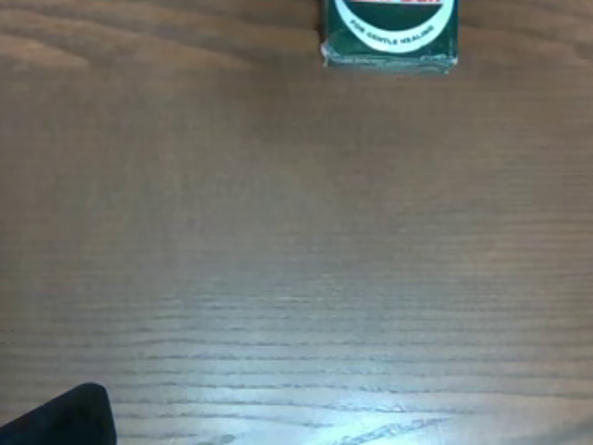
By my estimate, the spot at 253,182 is 29.6 centimetres from the camera.
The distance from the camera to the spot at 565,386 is 29.3 centimetres.
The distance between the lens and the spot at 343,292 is 29.6 centimetres.
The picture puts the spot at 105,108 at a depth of 29.7 centimetres.
